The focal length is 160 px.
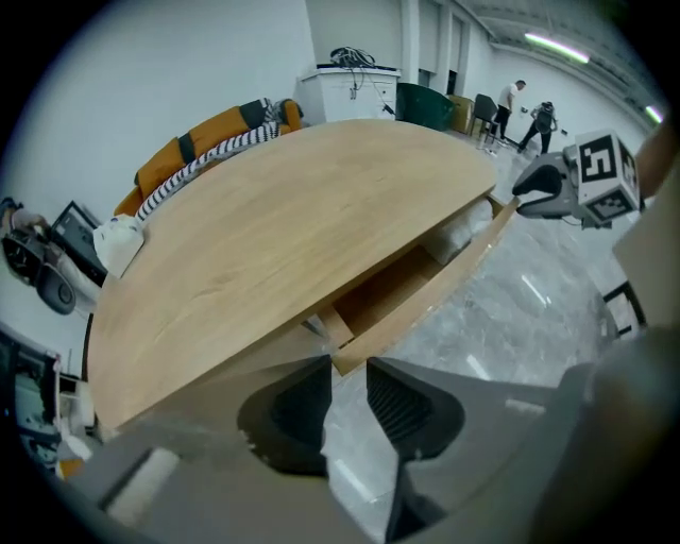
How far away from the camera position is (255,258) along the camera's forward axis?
0.122 meters

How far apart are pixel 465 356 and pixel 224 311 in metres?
0.641

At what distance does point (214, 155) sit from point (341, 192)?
1365 mm

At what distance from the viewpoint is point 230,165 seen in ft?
0.927

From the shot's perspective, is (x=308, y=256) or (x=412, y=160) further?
(x=412, y=160)

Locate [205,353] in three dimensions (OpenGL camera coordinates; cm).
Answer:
(-9.6, -5.4, -8.4)

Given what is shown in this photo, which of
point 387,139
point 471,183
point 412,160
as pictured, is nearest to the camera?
point 471,183

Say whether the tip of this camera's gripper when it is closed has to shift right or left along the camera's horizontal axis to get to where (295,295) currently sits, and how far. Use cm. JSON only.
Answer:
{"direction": "left", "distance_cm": 4.0}

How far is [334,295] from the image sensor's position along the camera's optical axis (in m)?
0.104

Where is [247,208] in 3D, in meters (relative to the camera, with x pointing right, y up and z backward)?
(-0.116, 0.080, -0.165)

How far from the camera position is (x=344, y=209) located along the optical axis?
0.143 meters

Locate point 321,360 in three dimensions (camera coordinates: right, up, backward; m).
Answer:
(-0.014, -0.052, -0.091)

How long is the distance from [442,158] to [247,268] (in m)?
0.310

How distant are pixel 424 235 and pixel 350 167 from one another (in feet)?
0.471

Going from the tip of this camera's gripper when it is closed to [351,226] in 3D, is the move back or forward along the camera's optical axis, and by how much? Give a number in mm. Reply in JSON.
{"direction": "forward", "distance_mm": 21}

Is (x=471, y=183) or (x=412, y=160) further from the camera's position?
(x=412, y=160)

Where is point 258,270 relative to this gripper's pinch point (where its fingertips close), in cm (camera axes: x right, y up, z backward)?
(-7.5, 5.8, -0.6)

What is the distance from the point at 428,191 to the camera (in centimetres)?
15.1

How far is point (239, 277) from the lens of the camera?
0.114m

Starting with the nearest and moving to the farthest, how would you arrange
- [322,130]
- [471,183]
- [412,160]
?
[471,183], [412,160], [322,130]

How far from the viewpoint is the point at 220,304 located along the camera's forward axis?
103mm

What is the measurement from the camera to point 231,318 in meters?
0.096

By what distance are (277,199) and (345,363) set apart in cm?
18.0

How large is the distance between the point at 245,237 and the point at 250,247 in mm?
17

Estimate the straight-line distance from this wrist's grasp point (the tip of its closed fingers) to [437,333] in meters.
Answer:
0.496

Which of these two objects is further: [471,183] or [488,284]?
[488,284]

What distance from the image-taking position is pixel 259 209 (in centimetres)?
16.0
